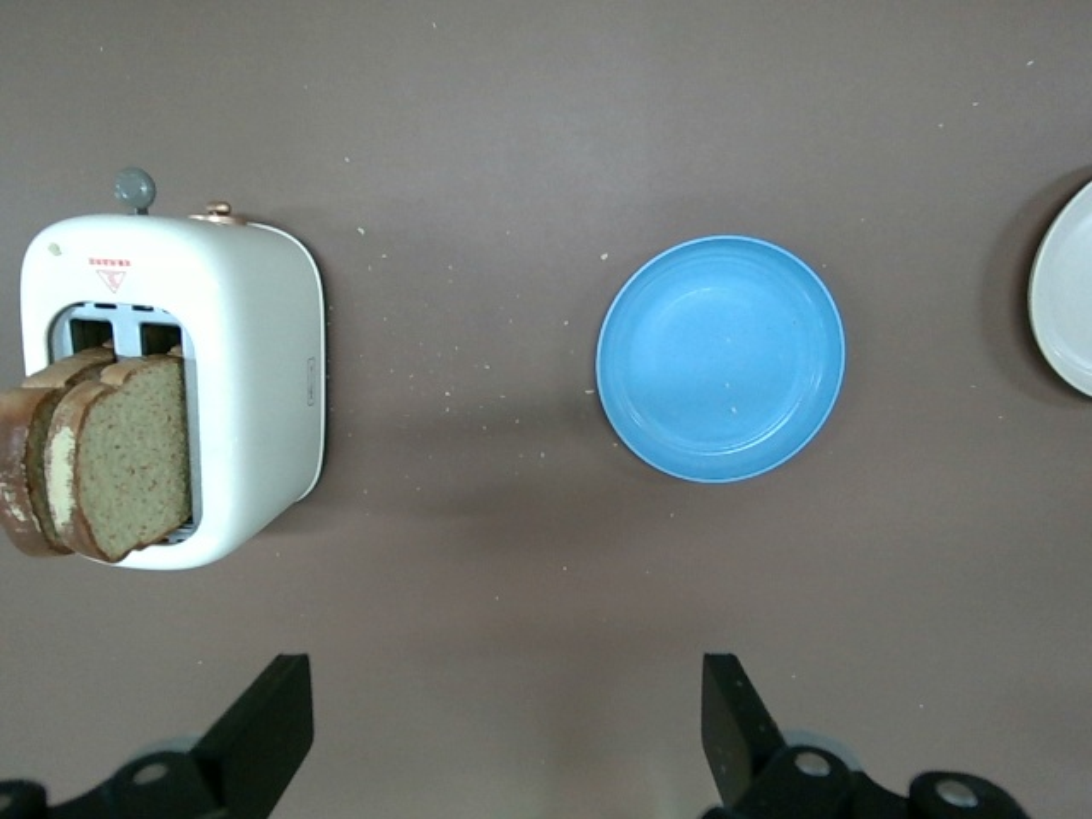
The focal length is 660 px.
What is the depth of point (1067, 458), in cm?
56.7
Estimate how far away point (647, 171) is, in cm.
52.0
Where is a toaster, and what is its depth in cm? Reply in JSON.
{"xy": [217, 285], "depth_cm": 38.9}
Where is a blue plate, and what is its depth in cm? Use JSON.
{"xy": [722, 340], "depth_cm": 54.0}
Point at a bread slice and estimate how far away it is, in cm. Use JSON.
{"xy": [120, 442], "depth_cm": 36.0}
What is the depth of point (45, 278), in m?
0.380
